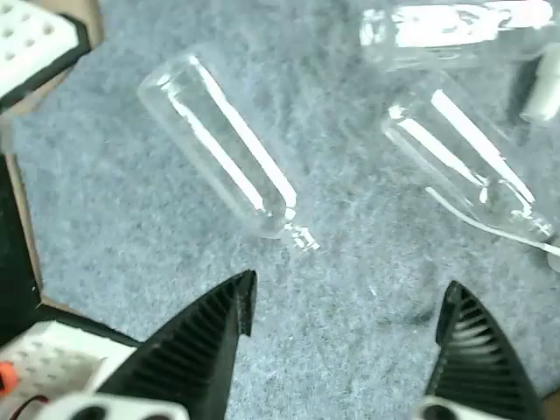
[request] Guess how far the surface at [227, 127] is from the lens.
Options: 0.14 m | 0.21 m
[reply] 0.21 m
[request] Depth estimate for the surface at [458, 270], please.
Options: 0.12 m | 0.25 m
[reply] 0.25 m
[request] Would you say the surface at [18, 264] or the surface at [511, 274] is farther from the camera?
Options: the surface at [18, 264] | the surface at [511, 274]
[reply] the surface at [511, 274]
[request] Give me the range from the camera to the surface at [366, 101].
Options: 0.10 m | 0.22 m | 0.15 m
[reply] 0.22 m
[request] Give me the range from the camera to the surface at [157, 161].
Options: 0.21 m | 0.44 m
[reply] 0.21 m
[request] How much is the distance from the surface at [227, 127] to the surface at [18, 264]?
Options: 0.04 m | 0.13 m | 0.02 m | 0.07 m
[reply] 0.13 m
[request] the depth at the surface at [161, 91]?
Options: 0.14 m | 0.20 m
[reply] 0.20 m
[request] Judging from the image, how far is the surface at [157, 161] from the surface at [511, 274]?
Options: 0.37 m | 0.23 m
[reply] 0.23 m
